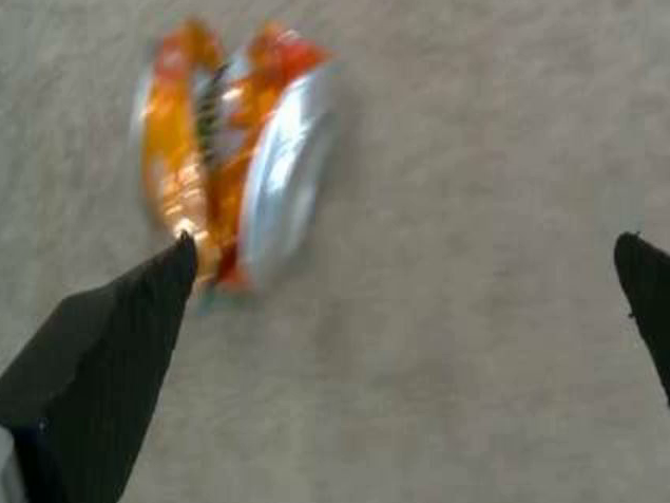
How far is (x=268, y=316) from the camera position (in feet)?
0.616

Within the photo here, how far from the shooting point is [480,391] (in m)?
0.173

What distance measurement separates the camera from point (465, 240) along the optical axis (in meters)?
0.181

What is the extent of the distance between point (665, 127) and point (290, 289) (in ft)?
0.474

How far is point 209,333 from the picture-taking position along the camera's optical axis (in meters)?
0.190

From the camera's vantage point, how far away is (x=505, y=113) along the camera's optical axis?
7.27 inches

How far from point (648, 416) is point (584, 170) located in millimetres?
68

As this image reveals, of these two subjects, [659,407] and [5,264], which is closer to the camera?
[659,407]

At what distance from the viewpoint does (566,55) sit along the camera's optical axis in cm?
18.4

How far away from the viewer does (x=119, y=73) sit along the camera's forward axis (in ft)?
0.688

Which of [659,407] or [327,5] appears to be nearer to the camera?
[659,407]

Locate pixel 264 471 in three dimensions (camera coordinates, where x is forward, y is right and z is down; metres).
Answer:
(0.181, -0.025, 0.059)

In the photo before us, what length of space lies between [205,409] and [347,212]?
75 mm

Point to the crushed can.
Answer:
[228,153]

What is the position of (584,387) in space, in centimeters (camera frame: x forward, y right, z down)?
(16.8, 8.6, 3.5)

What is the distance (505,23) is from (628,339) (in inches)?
3.86

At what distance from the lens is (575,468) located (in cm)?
16.5
